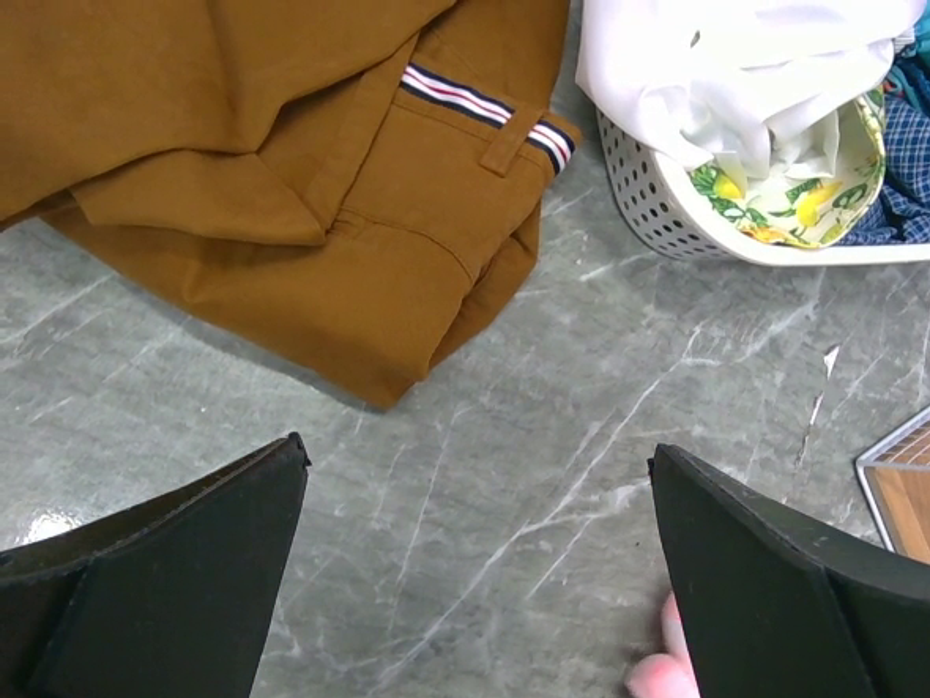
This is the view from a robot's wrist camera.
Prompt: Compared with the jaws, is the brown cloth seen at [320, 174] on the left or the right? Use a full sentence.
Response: Relative to the end effector, the brown cloth seen at [320, 174] falls on the left.

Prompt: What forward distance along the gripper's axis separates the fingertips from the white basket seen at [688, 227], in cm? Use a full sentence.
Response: The axial distance from the jaws to the white basket seen at [688, 227] is 18.8 cm.

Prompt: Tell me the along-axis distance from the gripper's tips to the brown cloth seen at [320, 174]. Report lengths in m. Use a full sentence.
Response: Along the gripper's pointing direction, the brown cloth seen at [320, 174] lies ahead of the fingertips by 0.159 m.

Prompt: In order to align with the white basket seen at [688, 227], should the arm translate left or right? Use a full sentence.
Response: To bring the tool in line with the white basket seen at [688, 227], nudge it right.

